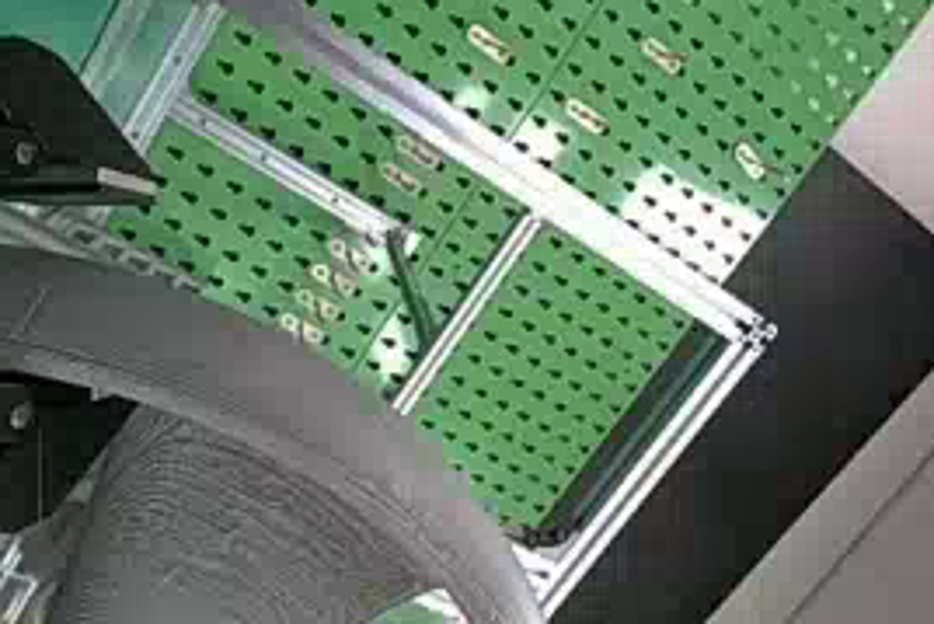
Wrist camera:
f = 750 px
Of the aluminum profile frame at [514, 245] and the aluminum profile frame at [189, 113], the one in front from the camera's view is the aluminum profile frame at [514, 245].
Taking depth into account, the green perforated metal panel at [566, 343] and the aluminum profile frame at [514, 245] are 607 millimetres apart.
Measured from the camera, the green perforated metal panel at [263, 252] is 1211 millimetres away.
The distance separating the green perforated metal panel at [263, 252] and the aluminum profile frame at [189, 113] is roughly 244 millimetres.
